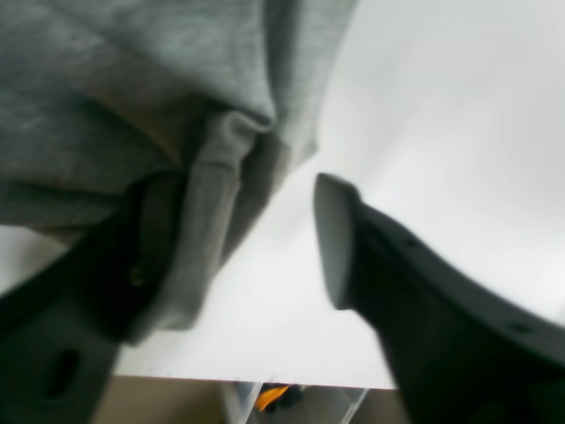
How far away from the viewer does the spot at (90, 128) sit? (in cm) 9.7 cm
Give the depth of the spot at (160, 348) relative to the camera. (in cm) 16.7 cm
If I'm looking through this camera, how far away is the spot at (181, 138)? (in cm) 10.5 cm
